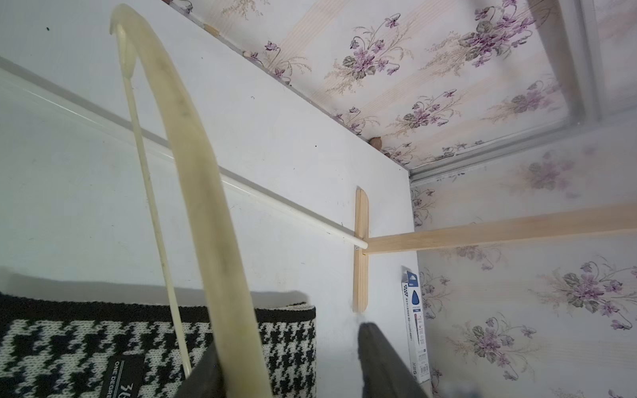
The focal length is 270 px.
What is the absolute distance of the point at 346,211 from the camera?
0.540 metres

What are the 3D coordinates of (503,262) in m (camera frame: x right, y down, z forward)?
(0.434, 0.139, 0.673)

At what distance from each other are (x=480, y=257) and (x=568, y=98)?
0.372m

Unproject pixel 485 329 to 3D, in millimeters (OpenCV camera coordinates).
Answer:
(385, 283, 667)

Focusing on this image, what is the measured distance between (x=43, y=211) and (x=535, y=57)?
726mm

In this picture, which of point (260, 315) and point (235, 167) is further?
point (235, 167)

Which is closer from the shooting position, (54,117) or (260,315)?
(54,117)

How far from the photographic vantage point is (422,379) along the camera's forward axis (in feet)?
1.936

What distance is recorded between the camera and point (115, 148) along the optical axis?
0.272 m

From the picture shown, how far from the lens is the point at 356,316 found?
0.499m

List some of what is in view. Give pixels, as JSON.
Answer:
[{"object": "cream hanger", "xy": [193, 164]}]

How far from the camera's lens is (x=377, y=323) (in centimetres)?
53.7

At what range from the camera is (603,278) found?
56.2 centimetres

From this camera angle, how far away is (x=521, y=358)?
615 millimetres

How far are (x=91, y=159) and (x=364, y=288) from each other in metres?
0.451

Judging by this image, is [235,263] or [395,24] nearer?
[235,263]

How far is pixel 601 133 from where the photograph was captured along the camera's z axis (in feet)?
1.981

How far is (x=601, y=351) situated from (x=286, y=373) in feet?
1.958
